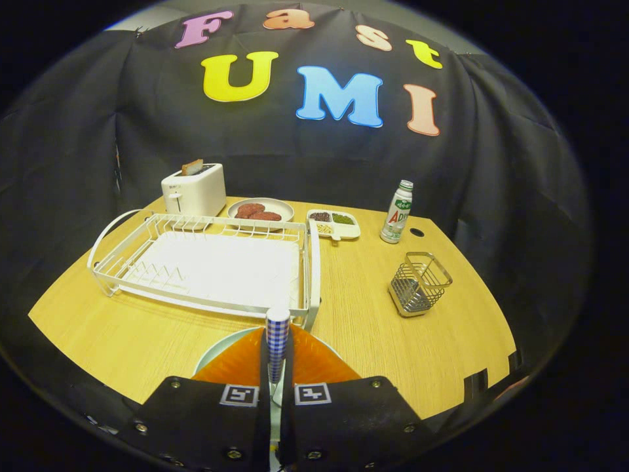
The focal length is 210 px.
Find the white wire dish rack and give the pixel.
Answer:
(209, 262)

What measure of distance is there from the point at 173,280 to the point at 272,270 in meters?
0.204

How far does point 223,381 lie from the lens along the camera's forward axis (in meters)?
0.067

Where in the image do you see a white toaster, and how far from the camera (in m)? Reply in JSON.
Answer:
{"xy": [194, 189], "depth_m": 0.456}

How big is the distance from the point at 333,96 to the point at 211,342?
972 mm

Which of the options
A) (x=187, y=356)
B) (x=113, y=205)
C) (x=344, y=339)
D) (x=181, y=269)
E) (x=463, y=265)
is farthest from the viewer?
(x=113, y=205)

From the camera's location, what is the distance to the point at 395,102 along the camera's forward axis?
2.367 feet

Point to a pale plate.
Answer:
(216,351)

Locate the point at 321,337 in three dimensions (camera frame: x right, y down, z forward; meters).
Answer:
(0.015, 0.171, 0.287)

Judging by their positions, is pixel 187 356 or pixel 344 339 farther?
pixel 344 339

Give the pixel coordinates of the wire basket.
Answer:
(419, 285)

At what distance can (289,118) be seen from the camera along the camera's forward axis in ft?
2.390

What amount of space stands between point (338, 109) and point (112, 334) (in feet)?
3.393

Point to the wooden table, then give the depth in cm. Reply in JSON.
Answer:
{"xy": [366, 328], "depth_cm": 31.2}

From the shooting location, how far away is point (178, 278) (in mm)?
351

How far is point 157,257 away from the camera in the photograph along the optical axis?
0.394m

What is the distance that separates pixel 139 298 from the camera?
277 millimetres

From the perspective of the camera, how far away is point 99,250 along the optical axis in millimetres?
368

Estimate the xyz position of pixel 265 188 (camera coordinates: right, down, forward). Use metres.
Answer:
(-0.196, -0.227, 0.851)

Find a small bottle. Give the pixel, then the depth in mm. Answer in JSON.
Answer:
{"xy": [398, 212], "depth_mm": 546}

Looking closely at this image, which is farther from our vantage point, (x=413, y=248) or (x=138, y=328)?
(x=413, y=248)

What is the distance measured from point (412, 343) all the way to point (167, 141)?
1.103 m

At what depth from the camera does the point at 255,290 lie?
362mm
